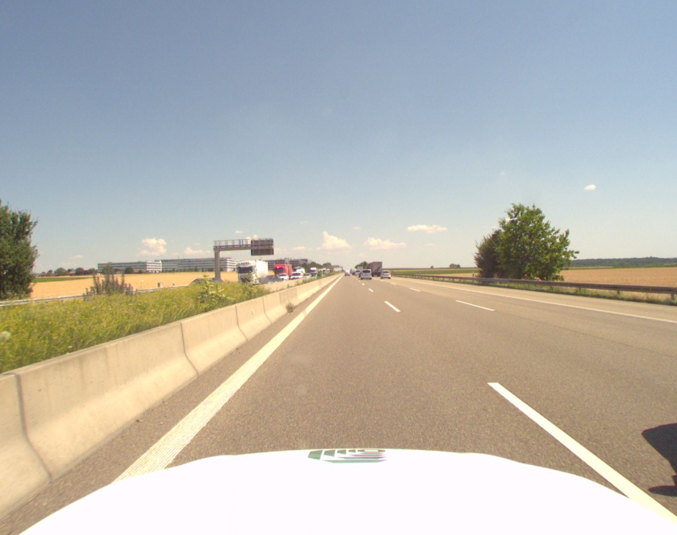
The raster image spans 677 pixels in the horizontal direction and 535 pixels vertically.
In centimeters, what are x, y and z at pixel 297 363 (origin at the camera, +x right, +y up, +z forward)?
(-67, -159, 794)

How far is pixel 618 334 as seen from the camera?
10.9 m

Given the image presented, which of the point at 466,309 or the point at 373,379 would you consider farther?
the point at 466,309

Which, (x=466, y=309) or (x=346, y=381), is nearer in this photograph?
(x=346, y=381)

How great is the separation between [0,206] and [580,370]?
39.7 metres

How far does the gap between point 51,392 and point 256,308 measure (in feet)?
29.5

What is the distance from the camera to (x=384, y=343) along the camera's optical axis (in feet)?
33.1

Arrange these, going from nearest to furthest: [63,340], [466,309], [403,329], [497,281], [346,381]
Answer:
[63,340], [346,381], [403,329], [466,309], [497,281]

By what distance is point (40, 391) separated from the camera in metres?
3.75

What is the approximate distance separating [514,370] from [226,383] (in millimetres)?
4232

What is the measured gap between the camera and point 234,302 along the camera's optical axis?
11.0 metres

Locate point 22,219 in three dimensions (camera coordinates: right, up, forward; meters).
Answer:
(-23.80, 3.58, 36.21)

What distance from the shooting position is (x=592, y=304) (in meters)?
20.5

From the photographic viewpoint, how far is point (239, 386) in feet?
20.8

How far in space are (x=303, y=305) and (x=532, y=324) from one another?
36.8 feet

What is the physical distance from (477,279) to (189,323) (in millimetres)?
45680

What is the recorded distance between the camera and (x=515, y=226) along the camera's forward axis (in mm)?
46104

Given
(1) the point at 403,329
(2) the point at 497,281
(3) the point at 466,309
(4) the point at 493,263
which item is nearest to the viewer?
(1) the point at 403,329

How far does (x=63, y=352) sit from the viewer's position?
15.1 feet

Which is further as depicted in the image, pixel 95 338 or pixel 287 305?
pixel 287 305

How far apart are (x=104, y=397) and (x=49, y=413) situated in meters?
0.88

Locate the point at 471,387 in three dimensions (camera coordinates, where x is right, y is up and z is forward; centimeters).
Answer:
(176, -154, 621)

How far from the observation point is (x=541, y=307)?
1939cm
